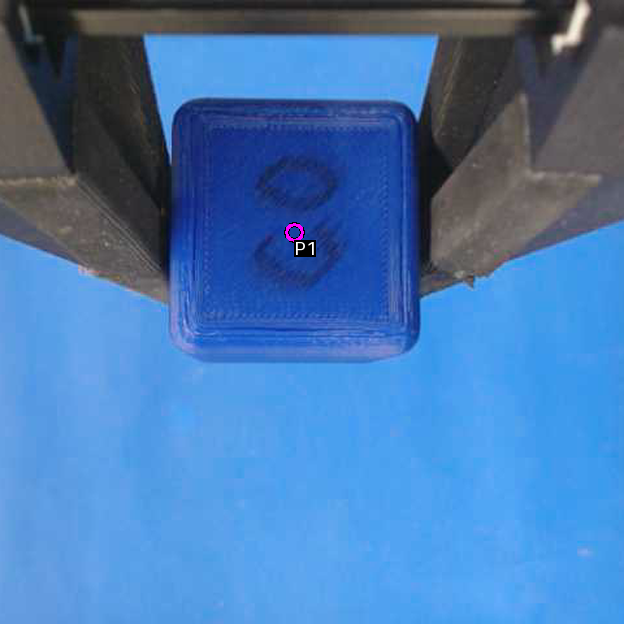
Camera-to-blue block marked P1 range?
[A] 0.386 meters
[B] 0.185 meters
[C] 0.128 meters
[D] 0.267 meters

[C] 0.128 meters

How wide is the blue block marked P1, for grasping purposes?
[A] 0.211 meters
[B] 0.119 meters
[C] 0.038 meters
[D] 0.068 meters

[C] 0.038 meters

